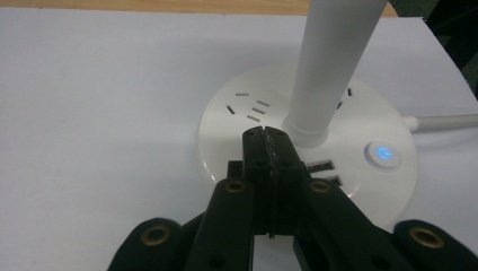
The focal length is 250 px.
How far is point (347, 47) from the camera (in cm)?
8.3
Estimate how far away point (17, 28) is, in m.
0.243
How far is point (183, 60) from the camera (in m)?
0.215
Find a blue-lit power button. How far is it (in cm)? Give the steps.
Location: (382, 155)
Edges: (365, 155), (399, 155)
Size in pixels = 399 - 365 = 34 px
Physical size ≈ 1.8 cm
Distance = focal length × physical size / size in pixels = 250 × 1.8 / 34 = 13.2 cm
